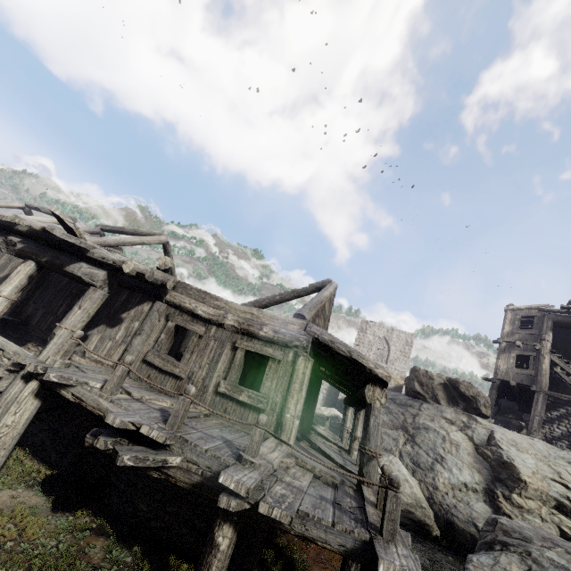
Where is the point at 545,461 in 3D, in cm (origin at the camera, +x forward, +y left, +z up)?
(1269, -1156, -783)

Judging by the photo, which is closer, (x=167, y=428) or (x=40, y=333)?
(x=167, y=428)

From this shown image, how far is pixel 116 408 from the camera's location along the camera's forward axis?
5219 mm

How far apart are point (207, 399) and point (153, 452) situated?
2759 mm

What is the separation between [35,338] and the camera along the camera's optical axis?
873cm

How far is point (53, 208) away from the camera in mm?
6355

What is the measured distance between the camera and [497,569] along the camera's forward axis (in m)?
6.60

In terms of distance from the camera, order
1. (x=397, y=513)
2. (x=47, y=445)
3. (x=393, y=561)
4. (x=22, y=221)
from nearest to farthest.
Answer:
(x=393, y=561) < (x=397, y=513) < (x=22, y=221) < (x=47, y=445)

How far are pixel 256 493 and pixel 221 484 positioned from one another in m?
0.62

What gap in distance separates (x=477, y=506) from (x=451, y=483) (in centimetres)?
113

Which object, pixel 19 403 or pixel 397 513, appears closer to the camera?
pixel 397 513

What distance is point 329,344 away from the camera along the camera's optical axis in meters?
7.47

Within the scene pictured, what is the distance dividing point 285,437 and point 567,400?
19207mm

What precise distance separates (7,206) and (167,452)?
22076 millimetres

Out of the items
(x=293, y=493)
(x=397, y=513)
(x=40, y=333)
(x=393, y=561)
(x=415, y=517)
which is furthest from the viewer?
(x=415, y=517)

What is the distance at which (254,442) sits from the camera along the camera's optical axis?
483 cm

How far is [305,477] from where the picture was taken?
229 inches

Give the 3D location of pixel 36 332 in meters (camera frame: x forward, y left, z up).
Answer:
(8.82, 7.70, -1.45)

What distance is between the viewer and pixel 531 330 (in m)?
19.2

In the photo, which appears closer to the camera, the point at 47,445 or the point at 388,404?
the point at 47,445

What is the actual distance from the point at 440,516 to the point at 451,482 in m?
1.49

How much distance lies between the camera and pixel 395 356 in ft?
103

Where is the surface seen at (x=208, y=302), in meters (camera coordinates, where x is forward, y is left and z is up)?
(8.55, 2.31, -0.49)
